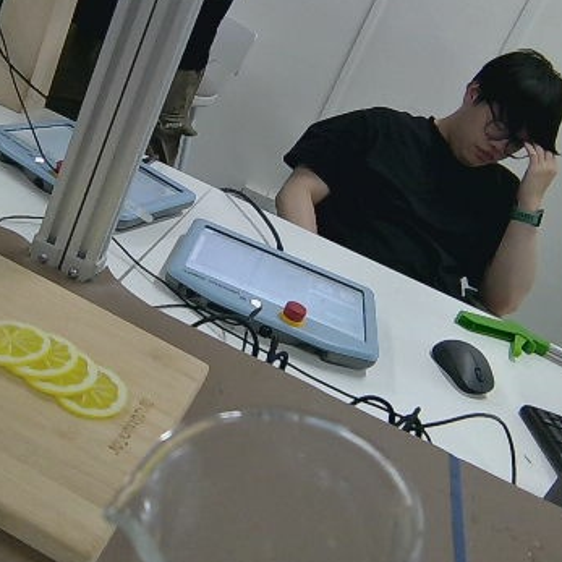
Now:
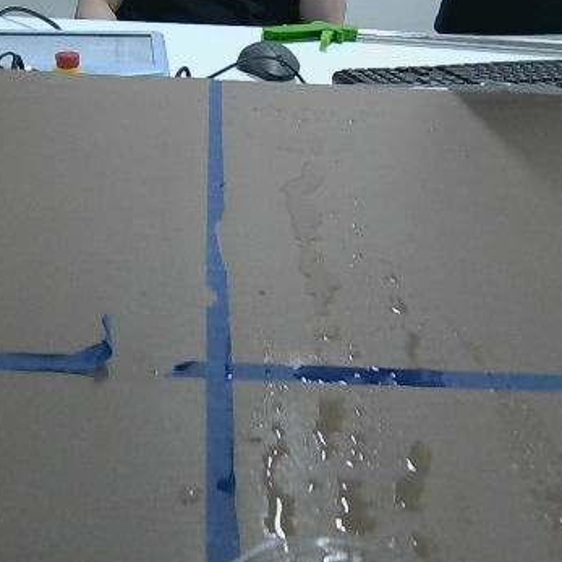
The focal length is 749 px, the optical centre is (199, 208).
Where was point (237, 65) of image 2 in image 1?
[433, 353]
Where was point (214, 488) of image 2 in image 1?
out of view
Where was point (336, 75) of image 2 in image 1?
[524, 410]
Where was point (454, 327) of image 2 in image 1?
out of view
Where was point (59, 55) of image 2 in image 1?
[288, 306]
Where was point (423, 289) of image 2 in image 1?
out of view
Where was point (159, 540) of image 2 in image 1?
out of view
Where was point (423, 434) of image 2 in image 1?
out of view
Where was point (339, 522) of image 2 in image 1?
out of view
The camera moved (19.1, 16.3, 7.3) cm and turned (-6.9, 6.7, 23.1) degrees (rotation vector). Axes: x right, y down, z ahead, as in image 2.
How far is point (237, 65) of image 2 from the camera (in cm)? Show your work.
Same point in image 1: (433, 353)
Lens distortion: small
Corrected for the turn = (433, 353) rotated by (6.9, -6.7, -23.1) degrees = (359, 179)
Parallax in x = 359 - 237 = 122 px
Pixels from centre = 359 - 199 = 160 px
Depth = (focal length * move right - pixels from centre * move ahead) / parallax = (749 * 19.1 - 160 * 7.3) / 122 = (14305.9 - 1168) / 122 = 13137.9 / 122 = 107.7 cm
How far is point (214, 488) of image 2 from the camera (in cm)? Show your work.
Same point in image 1: out of view, so can't triangulate
Depth by eye ~ 24.2 cm
